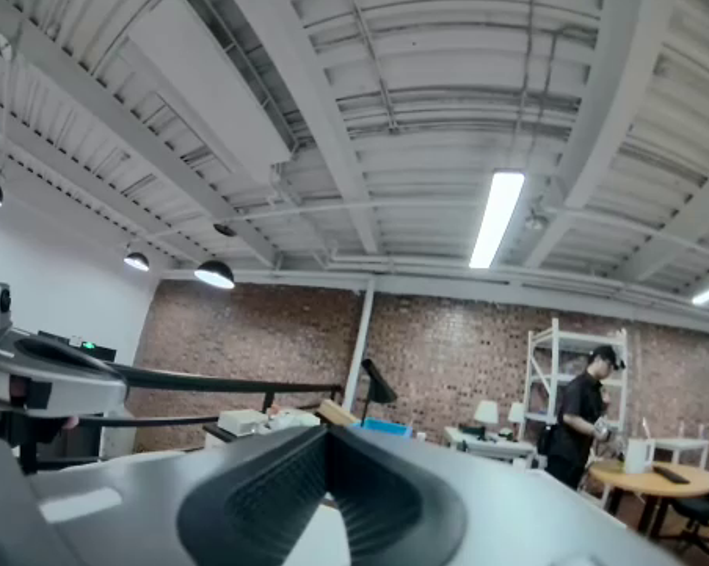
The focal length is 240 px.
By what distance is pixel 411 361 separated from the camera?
9.379 feet

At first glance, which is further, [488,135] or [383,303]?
[383,303]

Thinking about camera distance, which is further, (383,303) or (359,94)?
(383,303)

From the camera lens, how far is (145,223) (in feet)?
10.452

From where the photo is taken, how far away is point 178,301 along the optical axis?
450.0cm

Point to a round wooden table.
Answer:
(661, 478)

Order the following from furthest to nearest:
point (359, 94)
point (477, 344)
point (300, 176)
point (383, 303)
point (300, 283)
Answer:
point (300, 283), point (383, 303), point (477, 344), point (300, 176), point (359, 94)

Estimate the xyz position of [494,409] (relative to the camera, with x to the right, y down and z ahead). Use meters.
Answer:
(1.289, 1.092, 1.790)

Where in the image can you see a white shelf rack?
(549,377)

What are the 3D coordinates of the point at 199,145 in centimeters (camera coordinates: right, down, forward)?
(-152.9, -147.4, 197.8)

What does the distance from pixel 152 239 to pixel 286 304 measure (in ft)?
11.550

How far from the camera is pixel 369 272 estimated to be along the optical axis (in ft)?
11.397

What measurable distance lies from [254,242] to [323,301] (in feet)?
4.671

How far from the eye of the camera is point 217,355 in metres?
3.614

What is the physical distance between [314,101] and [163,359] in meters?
5.391

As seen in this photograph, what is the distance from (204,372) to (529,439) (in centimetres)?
498.3

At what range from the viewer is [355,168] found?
2.059 meters

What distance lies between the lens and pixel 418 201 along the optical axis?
1.941m

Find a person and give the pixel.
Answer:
[584, 411]

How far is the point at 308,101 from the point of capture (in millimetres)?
1351
